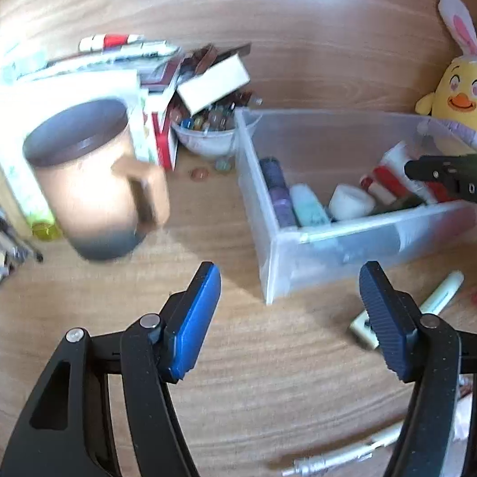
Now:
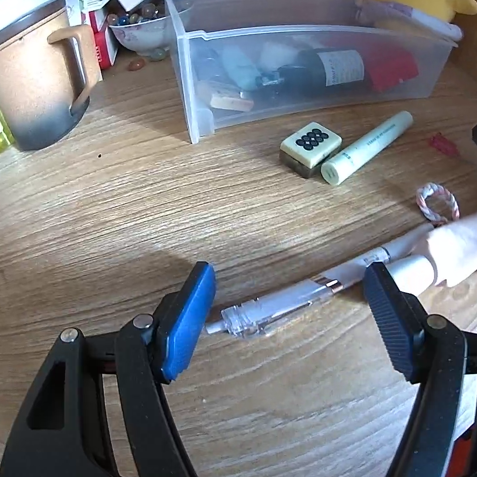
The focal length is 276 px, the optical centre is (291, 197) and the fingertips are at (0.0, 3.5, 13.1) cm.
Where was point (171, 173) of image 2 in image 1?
[247, 335]
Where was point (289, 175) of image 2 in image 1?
[353, 347]
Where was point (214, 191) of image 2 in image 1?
[289, 359]
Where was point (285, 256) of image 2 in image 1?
[344, 420]
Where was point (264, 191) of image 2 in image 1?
[331, 363]
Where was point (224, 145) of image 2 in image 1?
[296, 308]
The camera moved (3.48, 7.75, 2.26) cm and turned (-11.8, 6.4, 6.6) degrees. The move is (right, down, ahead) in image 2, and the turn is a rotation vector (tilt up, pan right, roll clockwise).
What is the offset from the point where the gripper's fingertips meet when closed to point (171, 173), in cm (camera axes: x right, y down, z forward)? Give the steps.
Match in image 1: (247, 335)
Lens distortion: too large to triangulate
Depth by eye ≈ 16.1 cm
Right of the camera ≈ -7.5 cm
Down from the camera ≈ -1.5 cm
From the fingertips = (right, down, depth) - fingertips = (-7.5, -1.5, 16.1) - (0.0, 3.5, 13.1) = (-7.5, -5.0, 3.0) cm
Between the fingers? no
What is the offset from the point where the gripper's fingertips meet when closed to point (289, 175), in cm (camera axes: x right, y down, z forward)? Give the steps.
Match in image 1: (353, 347)
Lens distortion: too large to triangulate
Depth by eye ≈ 17.1 cm
Right of the camera = (x - centre x) * depth / focal length = (289 - 291) * 17.1 / 276 = -0.1 cm
Down from the camera = (y - centre y) * depth / focal length = (175 - 197) * 17.1 / 276 = -1.4 cm
From the fingertips = (right, down, depth) - fingertips = (-0.1, -1.4, 17.1) - (0.0, 3.5, 13.1) = (-0.1, -4.9, 4.0) cm
Between the fingers? no
